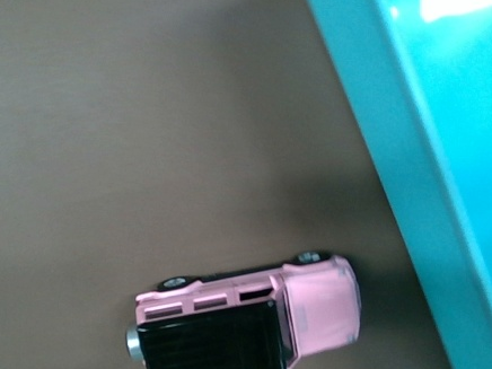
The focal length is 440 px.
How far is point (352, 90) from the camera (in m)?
0.23
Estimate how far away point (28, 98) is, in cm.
24.4
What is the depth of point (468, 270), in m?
0.18
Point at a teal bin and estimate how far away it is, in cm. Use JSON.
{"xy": [454, 52], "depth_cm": 24.0}
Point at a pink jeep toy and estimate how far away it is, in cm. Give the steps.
Position in the image: (222, 328)
Opposite edges: (128, 344), (358, 301)
Apparent size = √((358 - 128)² + (344 - 301)²) = 234 px
True size ≈ 12.8 cm
Distance from the camera = focal length · true size / apparent size = 440 · 12.8 / 234 = 24.1 cm
